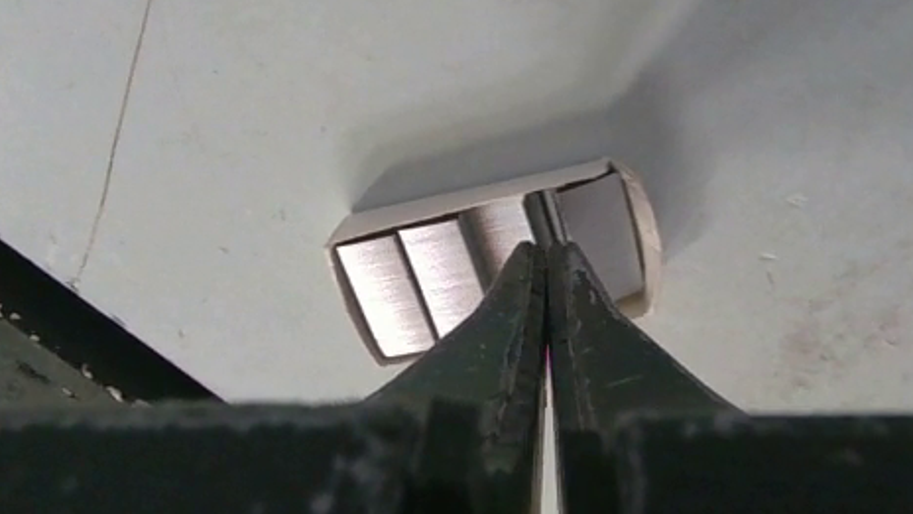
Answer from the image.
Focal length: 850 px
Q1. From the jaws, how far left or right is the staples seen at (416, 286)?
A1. left by 0.9 inches

